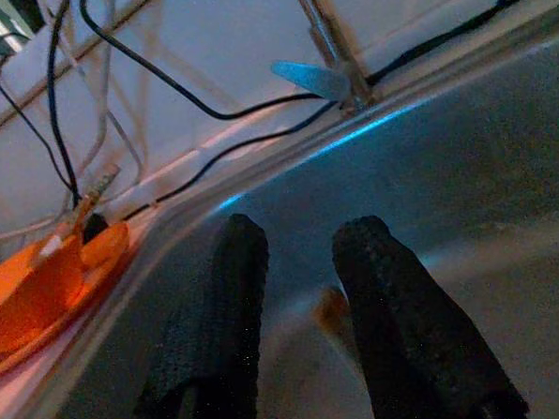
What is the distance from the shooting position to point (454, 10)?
1.141 feet

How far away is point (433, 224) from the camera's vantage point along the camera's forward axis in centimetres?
35.4

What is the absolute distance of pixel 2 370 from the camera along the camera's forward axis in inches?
12.76

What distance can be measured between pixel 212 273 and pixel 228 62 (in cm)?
36.6

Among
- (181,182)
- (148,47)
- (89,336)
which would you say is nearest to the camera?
(89,336)

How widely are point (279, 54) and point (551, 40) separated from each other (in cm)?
23.2

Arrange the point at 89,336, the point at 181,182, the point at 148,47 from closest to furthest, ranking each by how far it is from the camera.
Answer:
the point at 89,336 → the point at 148,47 → the point at 181,182

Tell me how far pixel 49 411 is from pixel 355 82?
34.6 cm

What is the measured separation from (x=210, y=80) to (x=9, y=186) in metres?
0.35

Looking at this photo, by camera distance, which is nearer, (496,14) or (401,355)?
(401,355)

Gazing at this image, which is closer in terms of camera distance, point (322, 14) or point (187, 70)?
point (322, 14)

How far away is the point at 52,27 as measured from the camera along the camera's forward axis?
0.37m

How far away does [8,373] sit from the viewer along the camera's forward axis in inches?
12.82

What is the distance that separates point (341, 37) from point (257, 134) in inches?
5.67

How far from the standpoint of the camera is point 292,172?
35.7cm

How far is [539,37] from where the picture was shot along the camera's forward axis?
27.2 cm

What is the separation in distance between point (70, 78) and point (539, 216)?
50.0 centimetres

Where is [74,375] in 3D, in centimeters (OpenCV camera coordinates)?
(-14.7, 11.9, 26.8)

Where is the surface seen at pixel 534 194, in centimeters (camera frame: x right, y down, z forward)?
(21.9, -1.3, 31.9)

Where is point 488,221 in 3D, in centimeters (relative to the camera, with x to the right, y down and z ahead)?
(19.1, 1.1, 34.2)

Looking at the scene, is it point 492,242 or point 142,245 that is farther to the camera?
point 142,245

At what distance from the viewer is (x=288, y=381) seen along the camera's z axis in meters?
0.37

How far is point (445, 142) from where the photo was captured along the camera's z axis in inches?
12.38
